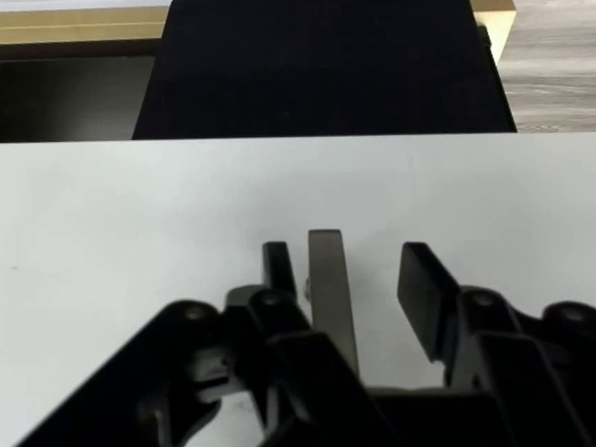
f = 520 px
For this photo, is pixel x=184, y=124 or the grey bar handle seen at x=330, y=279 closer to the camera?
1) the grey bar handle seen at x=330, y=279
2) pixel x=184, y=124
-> 1
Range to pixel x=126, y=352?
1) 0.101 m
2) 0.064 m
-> 1
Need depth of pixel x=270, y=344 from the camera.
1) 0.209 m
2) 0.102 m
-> 2
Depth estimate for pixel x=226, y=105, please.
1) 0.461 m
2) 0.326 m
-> 1
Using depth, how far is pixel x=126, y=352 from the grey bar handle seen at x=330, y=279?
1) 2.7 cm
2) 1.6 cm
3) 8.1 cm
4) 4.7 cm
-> 3
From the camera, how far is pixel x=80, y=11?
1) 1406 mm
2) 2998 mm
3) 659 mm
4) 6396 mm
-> 3
